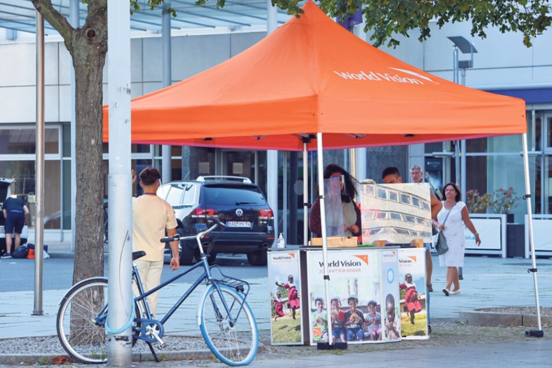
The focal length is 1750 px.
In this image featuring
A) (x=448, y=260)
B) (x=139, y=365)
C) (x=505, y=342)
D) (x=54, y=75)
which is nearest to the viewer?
(x=139, y=365)

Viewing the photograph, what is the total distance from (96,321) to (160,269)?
1.95m

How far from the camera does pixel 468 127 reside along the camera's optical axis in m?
16.1

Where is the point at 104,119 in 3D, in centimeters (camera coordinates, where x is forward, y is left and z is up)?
(1655, 162, 61)

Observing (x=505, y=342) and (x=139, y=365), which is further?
(x=505, y=342)

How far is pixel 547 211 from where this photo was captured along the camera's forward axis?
49.3 meters

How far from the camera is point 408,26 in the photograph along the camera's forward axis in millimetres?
21485

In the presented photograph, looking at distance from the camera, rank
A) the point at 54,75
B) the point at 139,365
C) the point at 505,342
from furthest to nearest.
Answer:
the point at 54,75
the point at 505,342
the point at 139,365

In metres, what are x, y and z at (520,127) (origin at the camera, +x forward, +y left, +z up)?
(16.68, -2.33, 0.53)

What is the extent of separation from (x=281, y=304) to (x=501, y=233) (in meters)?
26.1

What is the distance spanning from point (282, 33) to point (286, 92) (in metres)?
2.17

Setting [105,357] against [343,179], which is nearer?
[105,357]

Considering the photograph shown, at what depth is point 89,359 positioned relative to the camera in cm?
1368

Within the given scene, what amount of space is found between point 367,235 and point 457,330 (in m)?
2.16

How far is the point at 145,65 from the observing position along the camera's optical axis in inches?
2102

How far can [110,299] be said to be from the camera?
1333 centimetres

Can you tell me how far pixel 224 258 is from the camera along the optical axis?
40427 millimetres

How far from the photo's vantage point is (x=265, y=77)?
16345 mm

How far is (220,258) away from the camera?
4034cm

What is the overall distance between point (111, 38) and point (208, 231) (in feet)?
5.52

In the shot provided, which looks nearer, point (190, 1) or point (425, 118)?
point (425, 118)

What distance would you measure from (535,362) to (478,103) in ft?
9.86

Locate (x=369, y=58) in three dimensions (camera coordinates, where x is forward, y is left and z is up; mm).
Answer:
(17505, -934, 1256)
